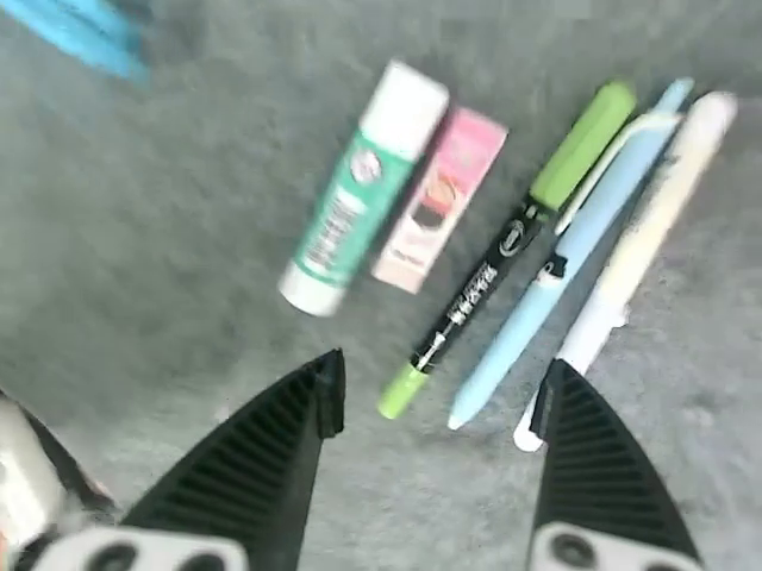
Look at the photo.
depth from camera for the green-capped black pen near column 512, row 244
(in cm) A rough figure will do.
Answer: Looks like 18 cm.
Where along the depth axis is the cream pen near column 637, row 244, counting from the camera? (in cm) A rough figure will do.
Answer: Depth: 18 cm.
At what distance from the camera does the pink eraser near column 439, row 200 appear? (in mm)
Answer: Maybe 165 mm.
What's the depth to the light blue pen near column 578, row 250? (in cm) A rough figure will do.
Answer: It's roughly 18 cm from the lens.
